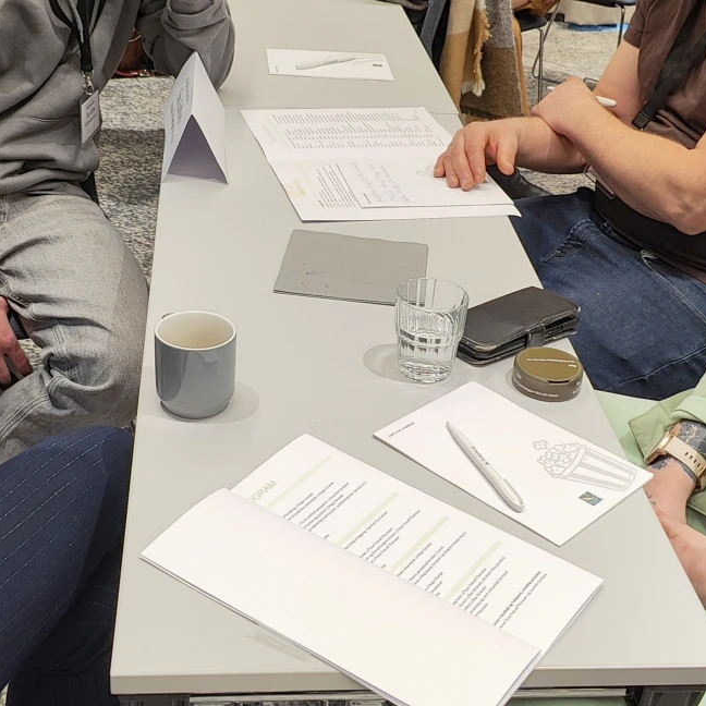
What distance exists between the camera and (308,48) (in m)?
2.30

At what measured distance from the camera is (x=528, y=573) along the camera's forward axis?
3.33 feet

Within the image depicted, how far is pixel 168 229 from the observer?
1.52 m

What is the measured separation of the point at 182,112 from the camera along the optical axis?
67.7 inches

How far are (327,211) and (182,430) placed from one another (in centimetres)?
55

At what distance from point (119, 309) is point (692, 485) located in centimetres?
95

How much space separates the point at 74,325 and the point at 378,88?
29.0 inches

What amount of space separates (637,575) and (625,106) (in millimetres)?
1297

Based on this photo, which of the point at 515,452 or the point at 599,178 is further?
the point at 599,178

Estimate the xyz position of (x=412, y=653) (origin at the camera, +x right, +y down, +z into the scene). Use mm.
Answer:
(48, 242, 926)

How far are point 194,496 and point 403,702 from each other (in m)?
0.29

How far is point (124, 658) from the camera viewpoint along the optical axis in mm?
899

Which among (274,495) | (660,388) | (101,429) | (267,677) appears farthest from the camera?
(660,388)

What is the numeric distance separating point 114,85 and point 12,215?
7.98 ft

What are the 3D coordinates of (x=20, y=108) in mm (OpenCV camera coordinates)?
(-591, -434, 1967)

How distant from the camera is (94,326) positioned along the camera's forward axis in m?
1.83

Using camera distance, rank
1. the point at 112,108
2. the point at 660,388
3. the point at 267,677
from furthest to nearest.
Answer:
the point at 112,108 → the point at 660,388 → the point at 267,677

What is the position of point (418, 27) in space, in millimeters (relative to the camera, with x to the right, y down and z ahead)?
(170, -838, 2841)

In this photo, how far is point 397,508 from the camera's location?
1.08 metres

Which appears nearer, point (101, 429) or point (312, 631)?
point (312, 631)

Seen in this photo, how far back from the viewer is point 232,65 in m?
2.14

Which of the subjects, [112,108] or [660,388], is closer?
[660,388]

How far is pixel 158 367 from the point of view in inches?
45.4
